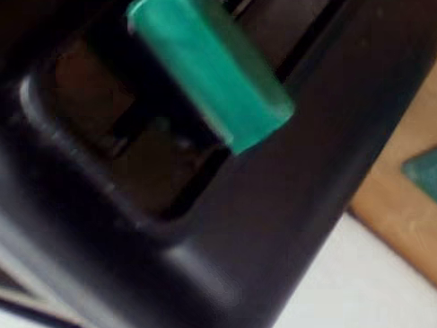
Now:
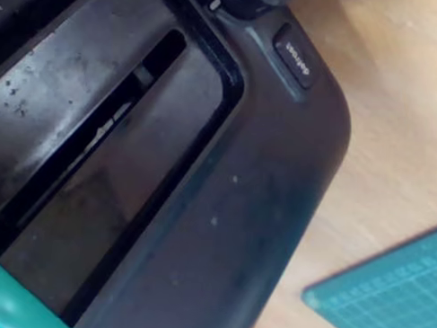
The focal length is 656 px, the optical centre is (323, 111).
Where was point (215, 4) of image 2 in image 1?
out of view
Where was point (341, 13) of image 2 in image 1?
out of view
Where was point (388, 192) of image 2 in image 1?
out of view
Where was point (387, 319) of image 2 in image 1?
out of view
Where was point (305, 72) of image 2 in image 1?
out of view
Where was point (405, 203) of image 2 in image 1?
out of view
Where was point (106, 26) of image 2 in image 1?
out of view
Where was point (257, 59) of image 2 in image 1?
out of view
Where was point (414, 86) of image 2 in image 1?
out of view
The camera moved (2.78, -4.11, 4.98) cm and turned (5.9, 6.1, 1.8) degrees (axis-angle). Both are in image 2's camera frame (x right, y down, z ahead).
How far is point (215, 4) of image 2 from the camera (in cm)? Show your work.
Match in image 1: out of view, so can't triangulate
Estimated depth: about 26.6 cm
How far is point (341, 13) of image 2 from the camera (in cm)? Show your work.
Match in image 1: out of view, so can't triangulate
Estimated depth: about 34.3 cm
